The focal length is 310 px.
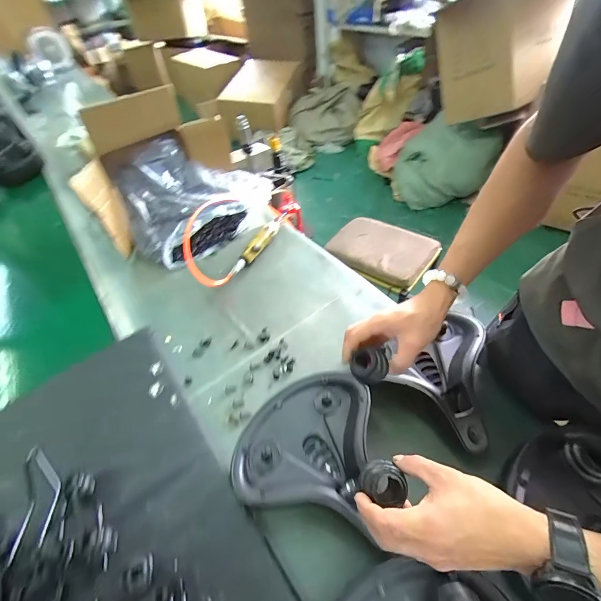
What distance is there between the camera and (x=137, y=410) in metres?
0.57

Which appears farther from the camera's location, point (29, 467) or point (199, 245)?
point (199, 245)

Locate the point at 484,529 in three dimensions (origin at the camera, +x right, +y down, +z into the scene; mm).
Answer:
(152, 189, 259)

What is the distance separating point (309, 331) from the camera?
681mm

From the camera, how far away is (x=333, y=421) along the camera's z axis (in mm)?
503

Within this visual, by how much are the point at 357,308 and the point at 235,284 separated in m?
0.30

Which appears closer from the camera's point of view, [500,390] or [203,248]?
[500,390]

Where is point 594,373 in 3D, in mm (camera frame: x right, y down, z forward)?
(364, 90, 390)

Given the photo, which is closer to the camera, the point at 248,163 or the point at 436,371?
the point at 436,371

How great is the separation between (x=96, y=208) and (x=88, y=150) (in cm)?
16.4

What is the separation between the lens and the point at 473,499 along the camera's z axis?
0.907ft

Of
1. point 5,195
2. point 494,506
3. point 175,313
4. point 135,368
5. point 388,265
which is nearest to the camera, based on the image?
point 494,506

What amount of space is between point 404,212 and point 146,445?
2072 millimetres

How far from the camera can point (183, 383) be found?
2.021 feet

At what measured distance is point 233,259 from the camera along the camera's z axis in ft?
2.80

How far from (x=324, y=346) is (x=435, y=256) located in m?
0.63

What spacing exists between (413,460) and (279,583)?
0.27 m

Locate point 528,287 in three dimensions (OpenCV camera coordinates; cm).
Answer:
(33.3, -1.9, 46.0)

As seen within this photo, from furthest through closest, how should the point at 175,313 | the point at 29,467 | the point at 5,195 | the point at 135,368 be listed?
the point at 5,195
the point at 175,313
the point at 135,368
the point at 29,467

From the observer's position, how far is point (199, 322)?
2.338 ft

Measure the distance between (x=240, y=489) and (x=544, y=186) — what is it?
1.791 ft

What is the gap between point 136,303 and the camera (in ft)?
2.55

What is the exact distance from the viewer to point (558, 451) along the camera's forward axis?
0.45m
